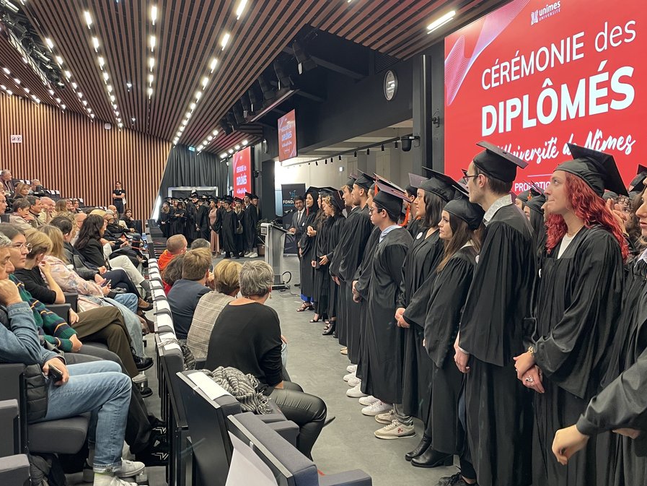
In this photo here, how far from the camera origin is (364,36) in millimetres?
7508

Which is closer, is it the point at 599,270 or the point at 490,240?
the point at 599,270

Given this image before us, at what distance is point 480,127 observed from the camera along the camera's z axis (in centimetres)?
605

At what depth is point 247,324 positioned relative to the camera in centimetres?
263

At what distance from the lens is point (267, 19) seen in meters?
7.59

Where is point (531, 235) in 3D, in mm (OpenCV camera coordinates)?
(919, -32, 2611)

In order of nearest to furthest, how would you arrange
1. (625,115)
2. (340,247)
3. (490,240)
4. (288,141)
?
1. (490,240)
2. (625,115)
3. (340,247)
4. (288,141)

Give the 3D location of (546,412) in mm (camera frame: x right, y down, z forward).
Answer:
(893, 680, 2374)

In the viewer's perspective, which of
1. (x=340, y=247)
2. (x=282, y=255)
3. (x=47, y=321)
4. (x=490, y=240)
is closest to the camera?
(x=490, y=240)

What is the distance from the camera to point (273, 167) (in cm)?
1853

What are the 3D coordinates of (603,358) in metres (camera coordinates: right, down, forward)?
(1.02, 0.42, 2.16)

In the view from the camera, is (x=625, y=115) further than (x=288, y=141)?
No

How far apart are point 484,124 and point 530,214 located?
2.42 metres

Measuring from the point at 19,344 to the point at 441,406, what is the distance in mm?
1968

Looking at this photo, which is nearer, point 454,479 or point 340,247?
point 454,479

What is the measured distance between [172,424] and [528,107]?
414 cm

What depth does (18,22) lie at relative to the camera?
392 inches

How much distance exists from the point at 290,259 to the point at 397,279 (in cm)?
575

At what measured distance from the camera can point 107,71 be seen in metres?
11.8

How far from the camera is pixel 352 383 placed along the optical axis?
14.6 ft

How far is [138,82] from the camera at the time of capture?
12.6 meters

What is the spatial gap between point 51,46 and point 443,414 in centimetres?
1009

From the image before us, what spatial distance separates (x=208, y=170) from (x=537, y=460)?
25.2 m
